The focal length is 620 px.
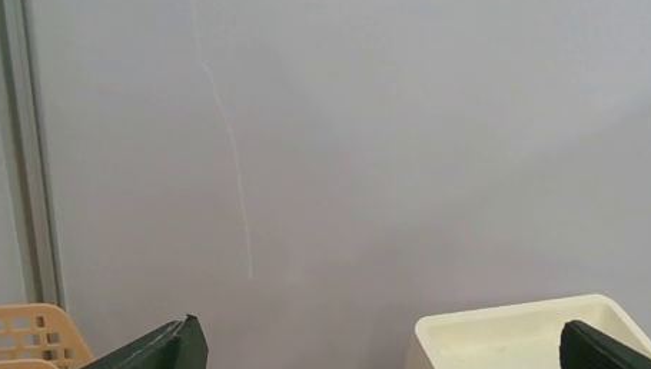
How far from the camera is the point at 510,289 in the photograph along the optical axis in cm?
74.7

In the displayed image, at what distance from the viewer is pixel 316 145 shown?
677mm

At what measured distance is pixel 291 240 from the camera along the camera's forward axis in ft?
2.38

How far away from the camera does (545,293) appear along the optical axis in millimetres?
749

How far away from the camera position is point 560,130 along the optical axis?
66.2 centimetres

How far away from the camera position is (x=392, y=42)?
0.63 metres

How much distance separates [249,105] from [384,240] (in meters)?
0.22

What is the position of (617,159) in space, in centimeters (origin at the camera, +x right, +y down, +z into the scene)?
(33.1, -2.9, 67.3)

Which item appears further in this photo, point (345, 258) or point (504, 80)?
point (345, 258)

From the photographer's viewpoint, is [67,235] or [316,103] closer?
[316,103]

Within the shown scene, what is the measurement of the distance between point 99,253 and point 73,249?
0.094 feet

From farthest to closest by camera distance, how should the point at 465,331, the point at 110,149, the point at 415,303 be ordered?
the point at 415,303 > the point at 110,149 > the point at 465,331

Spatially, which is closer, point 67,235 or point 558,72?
point 558,72

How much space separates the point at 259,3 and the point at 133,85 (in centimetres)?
15.4

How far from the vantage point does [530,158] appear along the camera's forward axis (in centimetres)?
67.6

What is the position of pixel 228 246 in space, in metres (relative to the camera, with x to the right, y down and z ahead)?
(-0.111, 0.074, 0.731)

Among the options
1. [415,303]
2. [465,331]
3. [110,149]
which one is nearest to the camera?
[465,331]

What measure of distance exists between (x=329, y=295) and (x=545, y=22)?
39.5 cm

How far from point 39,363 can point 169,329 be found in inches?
18.13

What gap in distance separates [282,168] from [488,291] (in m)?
0.30

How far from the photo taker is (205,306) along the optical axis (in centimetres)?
76.6

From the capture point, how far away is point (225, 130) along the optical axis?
26.50 inches

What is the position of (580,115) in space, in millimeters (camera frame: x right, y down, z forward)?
(277, -76, 654)
